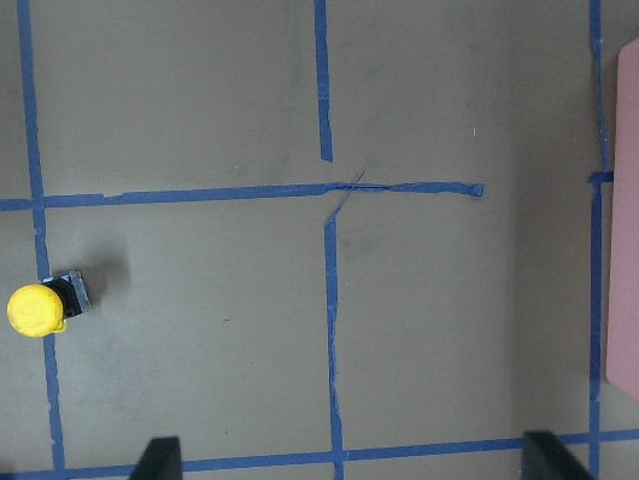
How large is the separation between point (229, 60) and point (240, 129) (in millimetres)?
57

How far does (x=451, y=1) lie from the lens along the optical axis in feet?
1.561

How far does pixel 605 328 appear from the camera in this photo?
509mm

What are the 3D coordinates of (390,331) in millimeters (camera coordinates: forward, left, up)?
(494, -62, -80)

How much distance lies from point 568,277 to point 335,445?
0.838ft

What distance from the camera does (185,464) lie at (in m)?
0.488

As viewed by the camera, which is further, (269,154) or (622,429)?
(622,429)

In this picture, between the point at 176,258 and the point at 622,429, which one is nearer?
the point at 176,258

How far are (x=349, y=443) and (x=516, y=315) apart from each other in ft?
0.616

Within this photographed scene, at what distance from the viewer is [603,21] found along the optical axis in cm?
48.8

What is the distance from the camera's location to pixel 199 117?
46.6 cm

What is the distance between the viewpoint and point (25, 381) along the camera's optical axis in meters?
0.471

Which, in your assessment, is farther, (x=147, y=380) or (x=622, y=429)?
(x=622, y=429)

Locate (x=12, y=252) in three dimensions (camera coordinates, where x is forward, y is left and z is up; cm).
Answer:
(46.2, 25.7, -1.1)

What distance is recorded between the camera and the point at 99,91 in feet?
1.503

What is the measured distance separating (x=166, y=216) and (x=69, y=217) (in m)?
0.081

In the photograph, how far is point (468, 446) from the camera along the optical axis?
50.7cm

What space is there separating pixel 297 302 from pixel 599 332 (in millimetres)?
274

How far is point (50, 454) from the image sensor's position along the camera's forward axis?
1.567 ft

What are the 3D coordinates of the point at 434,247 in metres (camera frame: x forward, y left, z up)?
(0.491, -0.100, -0.007)

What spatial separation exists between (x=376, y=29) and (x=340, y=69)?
4.5 centimetres
